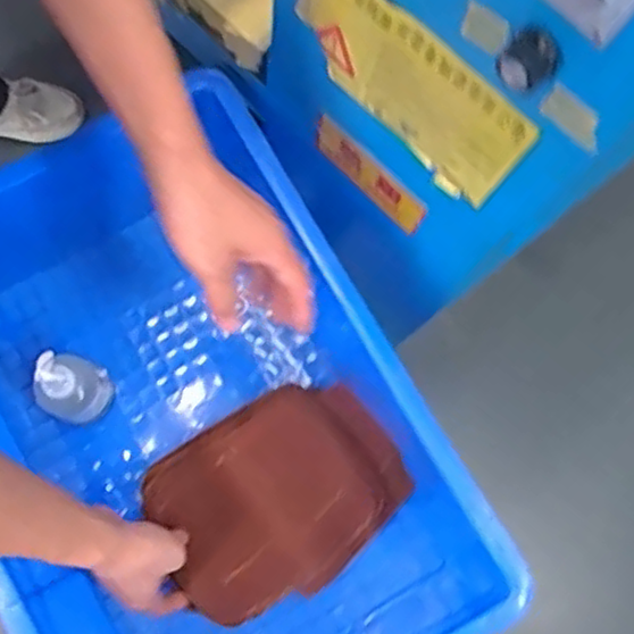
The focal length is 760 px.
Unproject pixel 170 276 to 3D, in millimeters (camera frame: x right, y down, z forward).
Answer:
(-152, -42, 791)

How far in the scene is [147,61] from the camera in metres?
0.431

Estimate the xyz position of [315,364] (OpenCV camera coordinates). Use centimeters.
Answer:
(-0.2, 4.7, 76.2)

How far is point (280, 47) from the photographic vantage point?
1.846 feet

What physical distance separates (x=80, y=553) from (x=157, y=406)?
0.241m

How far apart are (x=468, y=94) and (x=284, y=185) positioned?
23.2 cm

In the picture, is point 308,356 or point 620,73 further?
point 308,356

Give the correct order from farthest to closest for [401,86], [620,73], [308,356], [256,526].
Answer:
1. [308,356]
2. [256,526]
3. [401,86]
4. [620,73]

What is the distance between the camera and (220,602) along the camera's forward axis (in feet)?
2.281

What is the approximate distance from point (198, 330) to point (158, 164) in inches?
13.32

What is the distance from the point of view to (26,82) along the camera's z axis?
122.6cm

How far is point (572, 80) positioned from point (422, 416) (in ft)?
1.005

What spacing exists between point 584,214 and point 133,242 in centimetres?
121.6

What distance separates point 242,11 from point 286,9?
96mm

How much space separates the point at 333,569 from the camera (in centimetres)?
70.5

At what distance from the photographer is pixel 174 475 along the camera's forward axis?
27.82 inches

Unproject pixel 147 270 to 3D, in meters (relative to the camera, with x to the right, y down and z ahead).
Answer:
(-0.177, -0.048, 0.791)

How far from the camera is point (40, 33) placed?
1165 millimetres

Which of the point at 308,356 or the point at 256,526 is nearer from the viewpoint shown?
the point at 256,526

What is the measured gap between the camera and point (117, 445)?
0.758 metres

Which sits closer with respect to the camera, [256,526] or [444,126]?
[444,126]

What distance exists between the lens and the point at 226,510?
67.3cm

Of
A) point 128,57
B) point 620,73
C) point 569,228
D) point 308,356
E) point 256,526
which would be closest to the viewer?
point 620,73
